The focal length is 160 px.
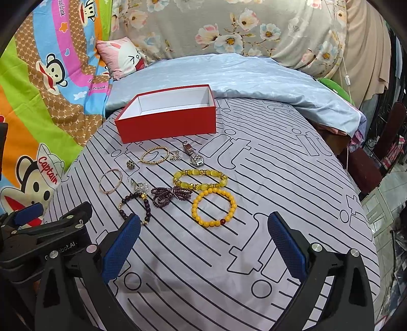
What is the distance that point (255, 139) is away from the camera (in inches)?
12.76

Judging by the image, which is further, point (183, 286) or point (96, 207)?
point (96, 207)

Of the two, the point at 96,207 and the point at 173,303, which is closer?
the point at 173,303

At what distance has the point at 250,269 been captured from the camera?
158 millimetres

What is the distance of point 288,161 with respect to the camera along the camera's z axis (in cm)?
27.4

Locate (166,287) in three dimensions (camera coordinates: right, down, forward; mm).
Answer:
(-45, 137, 146)

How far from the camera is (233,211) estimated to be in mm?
212

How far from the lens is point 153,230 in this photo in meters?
0.201

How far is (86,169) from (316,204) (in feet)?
1.526

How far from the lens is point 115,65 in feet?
2.369

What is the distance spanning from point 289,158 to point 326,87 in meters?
0.935

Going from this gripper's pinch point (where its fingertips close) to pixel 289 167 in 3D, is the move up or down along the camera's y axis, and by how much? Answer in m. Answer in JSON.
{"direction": "up", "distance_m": 0.044}

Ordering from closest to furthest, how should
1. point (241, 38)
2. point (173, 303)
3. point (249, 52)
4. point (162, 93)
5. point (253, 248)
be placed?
point (173, 303) → point (253, 248) → point (162, 93) → point (241, 38) → point (249, 52)

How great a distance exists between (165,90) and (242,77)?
367 mm

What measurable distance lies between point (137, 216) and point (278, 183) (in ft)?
0.727

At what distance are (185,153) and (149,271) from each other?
0.723 ft

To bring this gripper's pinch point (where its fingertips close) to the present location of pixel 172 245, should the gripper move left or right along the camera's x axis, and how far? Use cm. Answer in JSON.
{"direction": "left", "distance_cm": 4.2}

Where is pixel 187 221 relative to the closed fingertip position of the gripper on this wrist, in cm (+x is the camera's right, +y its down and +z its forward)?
(-2.5, 3.3, 8.2)

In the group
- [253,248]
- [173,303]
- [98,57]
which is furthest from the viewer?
[98,57]

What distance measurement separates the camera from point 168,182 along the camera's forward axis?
0.855 ft

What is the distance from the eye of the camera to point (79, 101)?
0.417m

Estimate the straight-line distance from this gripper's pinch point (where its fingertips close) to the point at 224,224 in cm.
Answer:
8.8

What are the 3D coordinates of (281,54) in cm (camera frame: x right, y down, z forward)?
(59.6, -90.8, 86.3)

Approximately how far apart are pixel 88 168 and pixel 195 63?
3.056ft

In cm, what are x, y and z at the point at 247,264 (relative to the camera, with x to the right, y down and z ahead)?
(5.2, 11.2, 16.3)

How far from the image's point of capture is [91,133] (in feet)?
1.468

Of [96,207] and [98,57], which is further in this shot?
[98,57]
